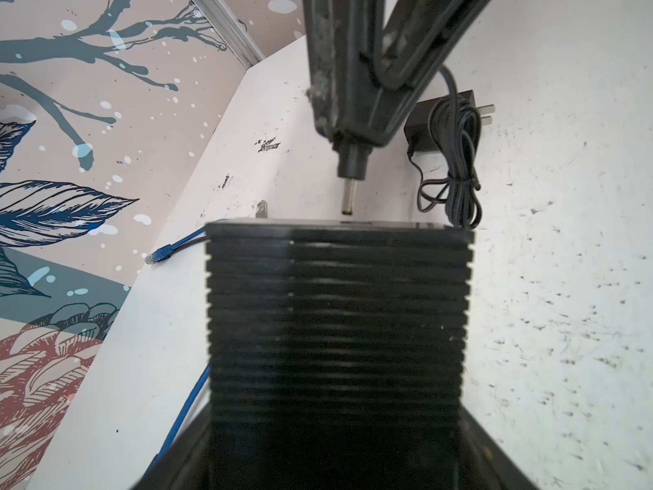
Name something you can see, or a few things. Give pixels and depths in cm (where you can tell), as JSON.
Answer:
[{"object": "plug", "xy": [352, 163], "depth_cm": 7.3}, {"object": "power adapter", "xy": [418, 132]}, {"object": "switch", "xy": [335, 317], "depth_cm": 6.9}]

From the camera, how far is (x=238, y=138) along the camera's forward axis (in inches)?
19.51

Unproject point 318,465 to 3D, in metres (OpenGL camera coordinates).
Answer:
(-0.002, -0.053, -0.072)

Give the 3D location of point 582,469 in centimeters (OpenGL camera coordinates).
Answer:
(11.1, -9.1, -11.9)

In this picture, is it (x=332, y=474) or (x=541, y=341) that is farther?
(x=541, y=341)

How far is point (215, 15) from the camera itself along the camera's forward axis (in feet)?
2.033

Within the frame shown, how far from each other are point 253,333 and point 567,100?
0.843 feet

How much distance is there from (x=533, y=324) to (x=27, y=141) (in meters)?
0.643

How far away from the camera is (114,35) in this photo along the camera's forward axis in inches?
19.35

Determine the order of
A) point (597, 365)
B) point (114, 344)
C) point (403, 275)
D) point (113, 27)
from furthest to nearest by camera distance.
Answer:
point (113, 27), point (114, 344), point (597, 365), point (403, 275)

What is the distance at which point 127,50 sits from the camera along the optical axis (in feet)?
1.668

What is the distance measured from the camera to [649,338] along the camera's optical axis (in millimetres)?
124

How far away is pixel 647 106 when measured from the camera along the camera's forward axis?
6.41 inches

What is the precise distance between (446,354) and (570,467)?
11.4cm

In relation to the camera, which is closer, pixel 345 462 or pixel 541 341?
pixel 345 462

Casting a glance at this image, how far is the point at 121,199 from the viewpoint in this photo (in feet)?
1.641

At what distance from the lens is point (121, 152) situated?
50.2 centimetres

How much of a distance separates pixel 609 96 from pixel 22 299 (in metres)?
0.688
